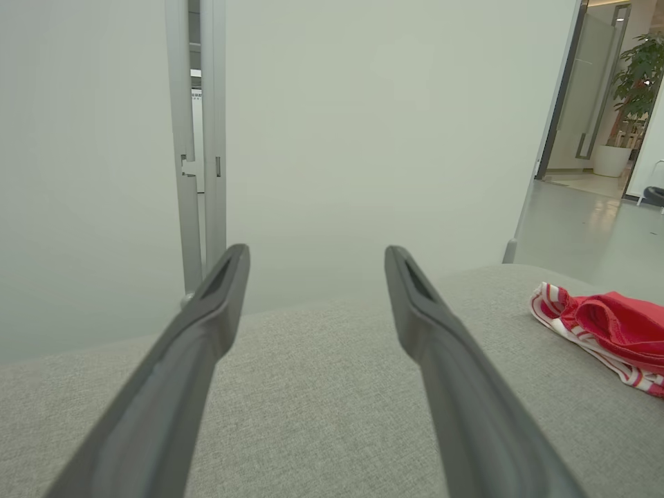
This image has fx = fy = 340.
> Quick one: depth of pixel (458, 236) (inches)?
38.5
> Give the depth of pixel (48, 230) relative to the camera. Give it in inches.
18.9
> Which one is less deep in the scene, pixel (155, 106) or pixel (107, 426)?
pixel (107, 426)
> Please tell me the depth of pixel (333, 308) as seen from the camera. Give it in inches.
16.3
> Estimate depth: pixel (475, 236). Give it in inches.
40.1
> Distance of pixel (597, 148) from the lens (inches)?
156.3
